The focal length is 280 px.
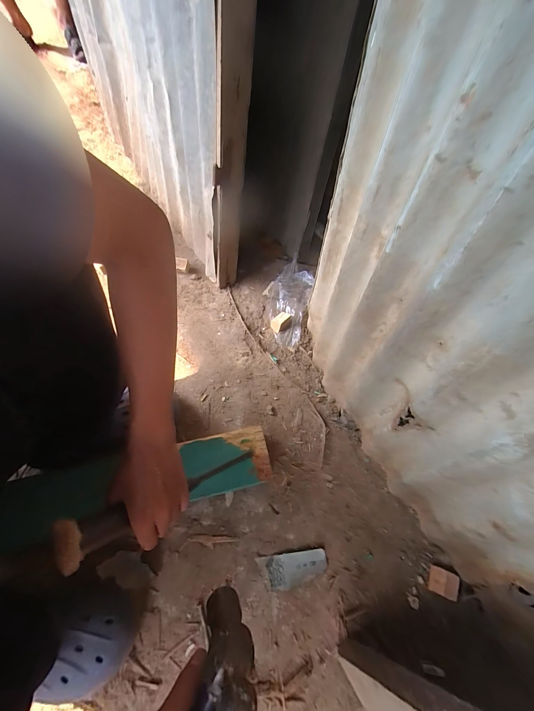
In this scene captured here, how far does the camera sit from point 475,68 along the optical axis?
0.674 ft

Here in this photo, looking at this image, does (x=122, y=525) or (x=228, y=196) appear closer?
(x=122, y=525)

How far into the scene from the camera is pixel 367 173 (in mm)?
356

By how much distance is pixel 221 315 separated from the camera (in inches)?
26.90

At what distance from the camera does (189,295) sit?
71.1 cm

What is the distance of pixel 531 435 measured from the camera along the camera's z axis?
25.3 centimetres

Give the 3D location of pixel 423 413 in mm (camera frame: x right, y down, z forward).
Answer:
(202, 75, 364)

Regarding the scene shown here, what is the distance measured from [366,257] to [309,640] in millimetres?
557

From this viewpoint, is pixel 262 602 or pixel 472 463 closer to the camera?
pixel 472 463

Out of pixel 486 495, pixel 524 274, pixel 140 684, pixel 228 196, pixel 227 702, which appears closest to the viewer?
pixel 227 702

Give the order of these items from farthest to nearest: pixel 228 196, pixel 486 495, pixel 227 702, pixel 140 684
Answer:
pixel 228 196
pixel 140 684
pixel 486 495
pixel 227 702

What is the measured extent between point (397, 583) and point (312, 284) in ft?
2.03

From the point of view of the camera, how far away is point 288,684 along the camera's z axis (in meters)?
0.39

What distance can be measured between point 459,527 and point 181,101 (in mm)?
784

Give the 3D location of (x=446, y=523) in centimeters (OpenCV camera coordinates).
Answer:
(26.3, 24.7, 41.5)

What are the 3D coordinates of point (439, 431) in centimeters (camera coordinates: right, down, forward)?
(22.4, 9.9, 36.8)

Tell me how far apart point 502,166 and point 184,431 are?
0.56 metres

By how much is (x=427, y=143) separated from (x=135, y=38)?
0.61 m

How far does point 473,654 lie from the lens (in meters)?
0.39

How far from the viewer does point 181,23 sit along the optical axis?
39.0cm

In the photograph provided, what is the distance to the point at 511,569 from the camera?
0.35 metres

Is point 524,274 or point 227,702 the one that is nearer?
point 227,702

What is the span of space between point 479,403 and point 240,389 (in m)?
0.41
